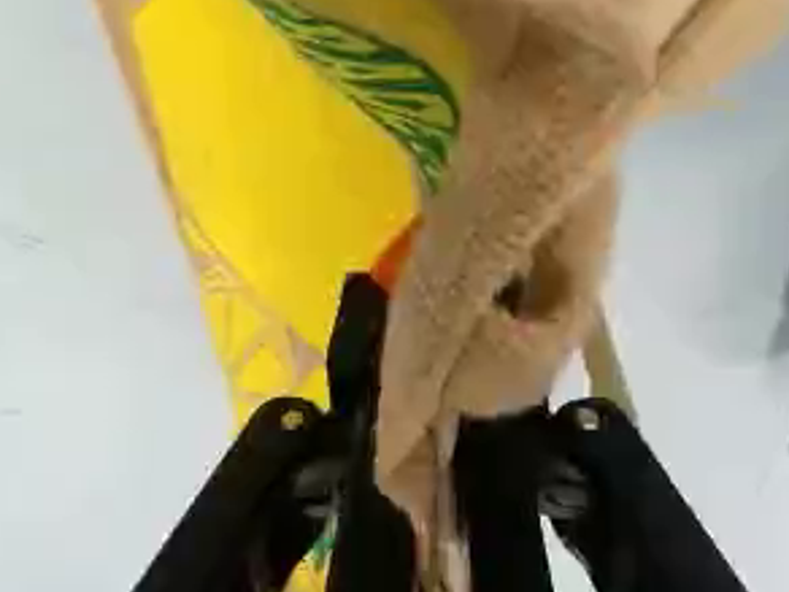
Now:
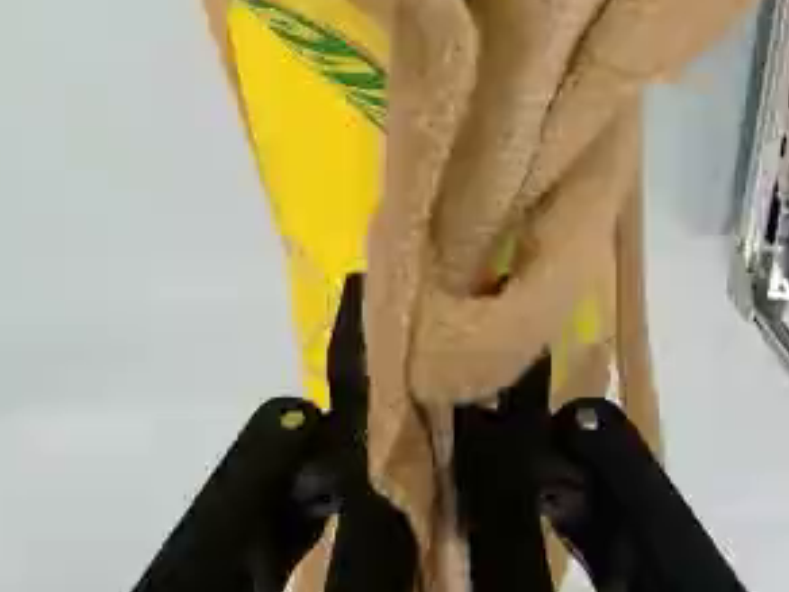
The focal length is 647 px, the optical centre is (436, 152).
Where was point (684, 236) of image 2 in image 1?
[715, 362]
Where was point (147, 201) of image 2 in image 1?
out of view
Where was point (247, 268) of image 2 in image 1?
[70, 507]
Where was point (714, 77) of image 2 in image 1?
[772, 156]
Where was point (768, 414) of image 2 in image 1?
out of view
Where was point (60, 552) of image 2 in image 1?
out of view
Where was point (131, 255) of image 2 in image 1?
out of view
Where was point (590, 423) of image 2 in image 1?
on the gripper
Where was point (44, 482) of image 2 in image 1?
out of view
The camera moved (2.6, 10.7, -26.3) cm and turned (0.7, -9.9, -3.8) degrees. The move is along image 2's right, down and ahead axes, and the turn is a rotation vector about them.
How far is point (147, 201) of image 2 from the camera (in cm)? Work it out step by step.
Same point in image 1: out of view, so can't triangulate
Depth by eye ≈ 72.1 cm
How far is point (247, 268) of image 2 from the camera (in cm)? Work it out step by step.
Same point in image 1: (70, 507)
Lens distortion: small
Corrected for the turn = (70, 507) rotated by (-0.7, 9.9, 3.8) degrees = (183, 469)
Shift in y = 469 - 268 = 201 px
Pixels from centre = 469 - 152 = 317 px
Depth = (focal length · move down - pixels from centre · move ahead) / shift = (647 · 10.7 - 317 · (-26.3)) / 201 = (6922.9 - (-8337.1)) / 201 = 15260 / 201 = 75.9 cm
